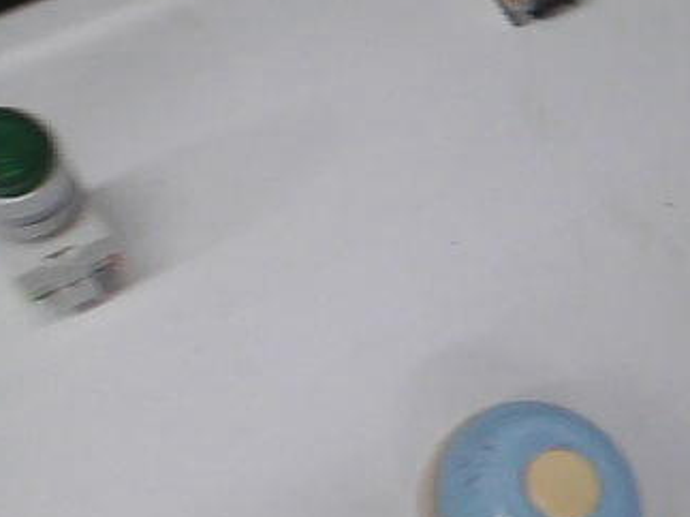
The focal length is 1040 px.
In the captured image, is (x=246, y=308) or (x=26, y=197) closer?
(x=26, y=197)

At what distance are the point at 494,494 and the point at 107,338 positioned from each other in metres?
0.13

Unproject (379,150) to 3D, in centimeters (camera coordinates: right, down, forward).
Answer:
(1.2, -3.7, 36.0)

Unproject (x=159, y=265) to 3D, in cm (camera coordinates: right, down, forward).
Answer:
(-5.9, 0.2, 33.4)

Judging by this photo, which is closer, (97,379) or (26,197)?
(26,197)

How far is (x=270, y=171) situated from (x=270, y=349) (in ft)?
0.21

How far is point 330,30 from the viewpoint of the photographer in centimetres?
37.8

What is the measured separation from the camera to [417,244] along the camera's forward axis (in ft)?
1.14

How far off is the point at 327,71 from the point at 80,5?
91mm

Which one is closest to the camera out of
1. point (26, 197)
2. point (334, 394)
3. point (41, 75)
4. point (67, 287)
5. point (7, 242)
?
point (26, 197)

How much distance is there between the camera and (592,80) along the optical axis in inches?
15.02

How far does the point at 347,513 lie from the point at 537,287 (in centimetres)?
9.8

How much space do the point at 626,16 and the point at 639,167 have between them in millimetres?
65

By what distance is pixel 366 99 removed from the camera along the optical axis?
1.207 feet

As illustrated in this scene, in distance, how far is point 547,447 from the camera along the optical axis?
288 mm

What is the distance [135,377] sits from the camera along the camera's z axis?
0.32 metres

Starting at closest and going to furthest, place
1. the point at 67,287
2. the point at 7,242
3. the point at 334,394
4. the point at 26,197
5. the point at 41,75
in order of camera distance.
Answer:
the point at 26,197
the point at 7,242
the point at 67,287
the point at 334,394
the point at 41,75

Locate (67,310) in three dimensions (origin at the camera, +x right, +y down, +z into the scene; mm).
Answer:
(-86, 16, 322)

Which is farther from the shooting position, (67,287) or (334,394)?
(334,394)

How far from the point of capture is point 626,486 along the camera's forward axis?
28.7 centimetres

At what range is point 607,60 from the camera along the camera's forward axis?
15.18 inches

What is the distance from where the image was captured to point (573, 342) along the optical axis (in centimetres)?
33.9

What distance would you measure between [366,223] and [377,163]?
23mm
